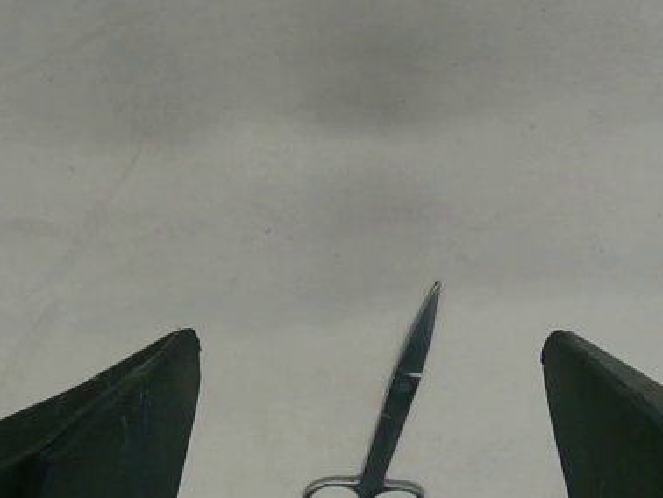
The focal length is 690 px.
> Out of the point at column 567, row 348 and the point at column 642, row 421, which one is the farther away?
The point at column 567, row 348
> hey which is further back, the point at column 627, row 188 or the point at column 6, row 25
The point at column 627, row 188
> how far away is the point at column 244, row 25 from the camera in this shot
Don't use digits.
One hundred seventy-three millimetres
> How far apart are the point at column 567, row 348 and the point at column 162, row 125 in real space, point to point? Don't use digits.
One hundred twenty millimetres
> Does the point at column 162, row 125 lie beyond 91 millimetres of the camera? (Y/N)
Y
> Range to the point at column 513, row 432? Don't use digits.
Two hundred seventy-one millimetres
